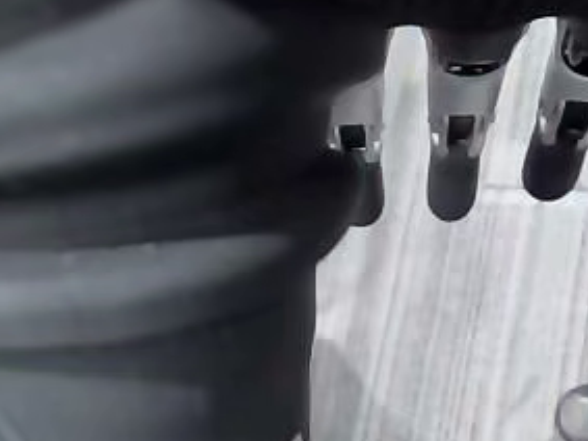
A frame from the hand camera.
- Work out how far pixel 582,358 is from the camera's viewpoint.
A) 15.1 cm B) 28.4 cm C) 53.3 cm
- C
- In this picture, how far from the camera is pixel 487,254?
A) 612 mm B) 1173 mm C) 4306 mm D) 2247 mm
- A
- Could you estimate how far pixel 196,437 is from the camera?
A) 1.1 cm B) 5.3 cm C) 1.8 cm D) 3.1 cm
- B
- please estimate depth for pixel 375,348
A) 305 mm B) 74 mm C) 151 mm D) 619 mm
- D
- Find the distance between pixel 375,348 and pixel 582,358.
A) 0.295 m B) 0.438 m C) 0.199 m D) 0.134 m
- C
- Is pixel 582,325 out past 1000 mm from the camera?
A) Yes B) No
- B
